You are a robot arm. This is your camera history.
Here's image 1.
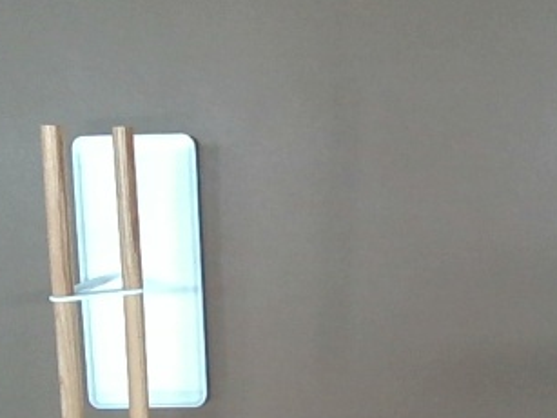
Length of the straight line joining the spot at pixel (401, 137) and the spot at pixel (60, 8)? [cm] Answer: 31.2 cm
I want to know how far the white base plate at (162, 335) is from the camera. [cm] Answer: 63.1 cm
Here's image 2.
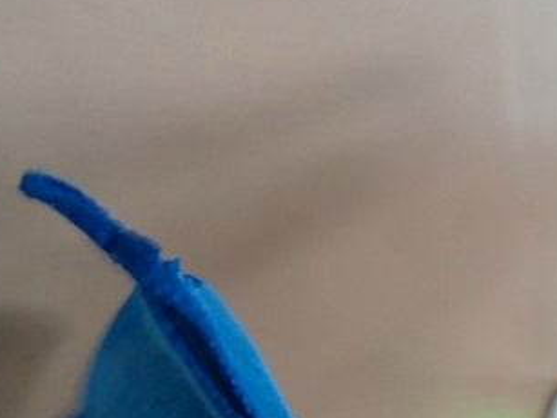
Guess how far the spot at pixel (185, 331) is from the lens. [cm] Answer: 16.3 cm
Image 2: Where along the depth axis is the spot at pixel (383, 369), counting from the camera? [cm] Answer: 67.4 cm
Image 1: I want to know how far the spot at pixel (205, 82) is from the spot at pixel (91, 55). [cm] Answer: 10.1 cm
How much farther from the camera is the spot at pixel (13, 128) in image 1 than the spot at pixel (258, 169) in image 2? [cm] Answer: 9.7 cm
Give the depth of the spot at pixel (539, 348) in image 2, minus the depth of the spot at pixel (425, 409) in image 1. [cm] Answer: 29.9 cm
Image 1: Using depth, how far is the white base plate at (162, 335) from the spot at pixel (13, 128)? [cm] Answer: 22.1 cm
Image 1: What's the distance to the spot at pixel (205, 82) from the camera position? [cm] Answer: 63.0 cm
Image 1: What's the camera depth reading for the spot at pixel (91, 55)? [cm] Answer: 64.1 cm
